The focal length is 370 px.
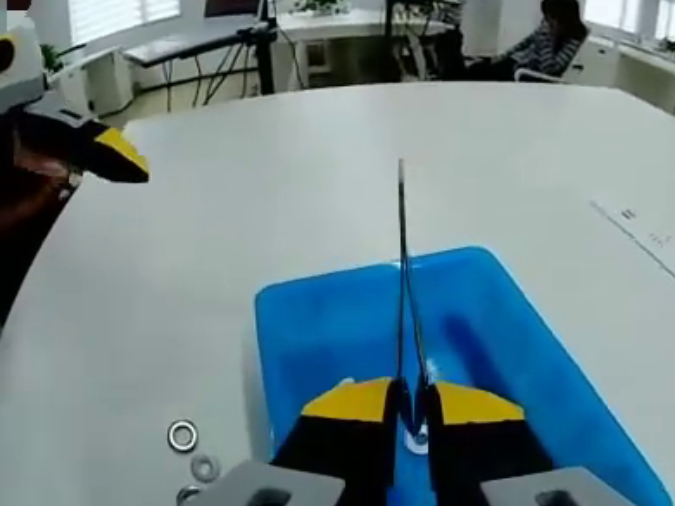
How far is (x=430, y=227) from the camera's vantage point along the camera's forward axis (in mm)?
282

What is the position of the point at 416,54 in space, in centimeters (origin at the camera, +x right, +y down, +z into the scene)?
(44.1, -120.4, 194.3)

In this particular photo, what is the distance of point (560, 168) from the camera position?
0.349m

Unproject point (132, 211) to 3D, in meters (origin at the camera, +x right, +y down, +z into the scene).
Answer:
(-0.214, -0.036, 0.332)

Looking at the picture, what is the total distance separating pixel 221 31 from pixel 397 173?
518 millimetres

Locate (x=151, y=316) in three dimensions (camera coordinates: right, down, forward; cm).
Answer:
(-13.1, 4.6, 22.8)

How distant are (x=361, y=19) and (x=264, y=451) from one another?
92.03 inches

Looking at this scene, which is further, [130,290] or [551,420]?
[130,290]

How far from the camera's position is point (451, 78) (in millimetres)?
2046

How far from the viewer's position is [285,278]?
0.821 ft

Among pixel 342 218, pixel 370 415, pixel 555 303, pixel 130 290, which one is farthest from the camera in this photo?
pixel 342 218

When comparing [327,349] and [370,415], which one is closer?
[370,415]

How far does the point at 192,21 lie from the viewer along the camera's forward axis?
3377 millimetres

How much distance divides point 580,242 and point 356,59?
9.049ft

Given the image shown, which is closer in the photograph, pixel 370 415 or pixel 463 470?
pixel 463 470

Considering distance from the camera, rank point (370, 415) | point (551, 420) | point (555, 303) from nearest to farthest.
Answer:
point (370, 415), point (551, 420), point (555, 303)

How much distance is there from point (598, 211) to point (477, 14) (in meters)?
4.511

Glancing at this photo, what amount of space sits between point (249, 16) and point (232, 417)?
0.716 metres

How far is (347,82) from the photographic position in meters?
2.764

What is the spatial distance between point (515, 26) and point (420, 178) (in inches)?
162.19

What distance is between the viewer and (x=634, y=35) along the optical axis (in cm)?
321.0

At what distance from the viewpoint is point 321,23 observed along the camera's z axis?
1913 mm

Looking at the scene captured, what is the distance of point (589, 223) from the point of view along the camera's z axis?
268 mm
